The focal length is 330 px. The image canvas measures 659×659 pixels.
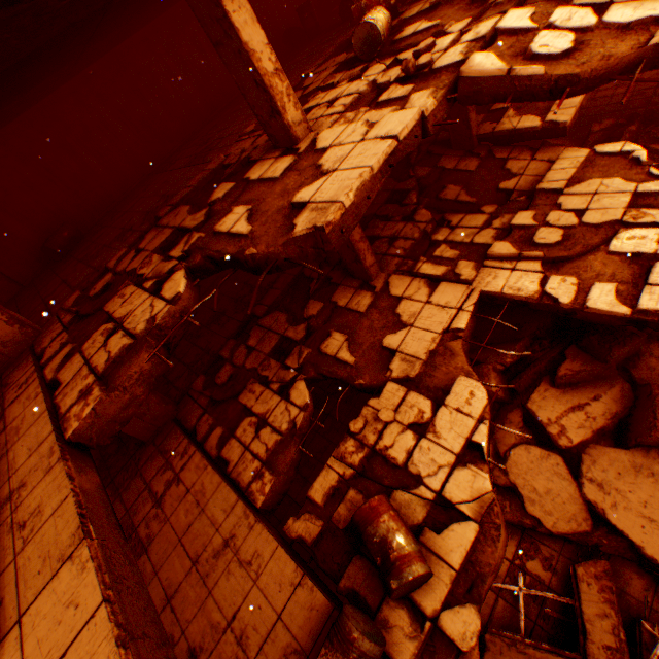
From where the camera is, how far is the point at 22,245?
8.80m

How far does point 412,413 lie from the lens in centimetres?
500

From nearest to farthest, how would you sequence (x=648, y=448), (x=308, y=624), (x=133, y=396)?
(x=133, y=396), (x=308, y=624), (x=648, y=448)

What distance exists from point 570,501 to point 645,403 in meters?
1.98

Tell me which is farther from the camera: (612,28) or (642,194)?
(642,194)

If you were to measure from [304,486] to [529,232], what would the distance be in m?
7.57

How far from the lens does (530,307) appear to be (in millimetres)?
5422

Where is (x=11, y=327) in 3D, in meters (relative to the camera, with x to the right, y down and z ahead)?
(-5.15, -0.03, 5.34)

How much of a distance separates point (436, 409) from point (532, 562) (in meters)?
3.34

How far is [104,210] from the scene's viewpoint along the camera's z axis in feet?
32.3

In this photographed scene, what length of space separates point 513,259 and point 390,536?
4870 mm

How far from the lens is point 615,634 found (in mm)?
4406

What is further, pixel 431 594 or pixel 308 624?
pixel 308 624

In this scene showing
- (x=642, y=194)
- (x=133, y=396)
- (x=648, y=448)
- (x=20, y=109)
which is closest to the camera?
(x=133, y=396)

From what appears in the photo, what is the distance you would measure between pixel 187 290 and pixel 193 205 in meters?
2.76

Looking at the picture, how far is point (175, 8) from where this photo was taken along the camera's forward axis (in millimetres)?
9867

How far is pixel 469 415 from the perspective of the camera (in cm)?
460

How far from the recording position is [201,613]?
464cm

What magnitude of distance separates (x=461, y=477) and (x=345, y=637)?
7.05 feet

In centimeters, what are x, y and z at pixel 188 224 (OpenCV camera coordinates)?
(-223, -166, 523)

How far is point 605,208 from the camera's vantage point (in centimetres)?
574

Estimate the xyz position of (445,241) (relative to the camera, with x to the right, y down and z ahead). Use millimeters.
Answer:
(2460, -1869, 6996)
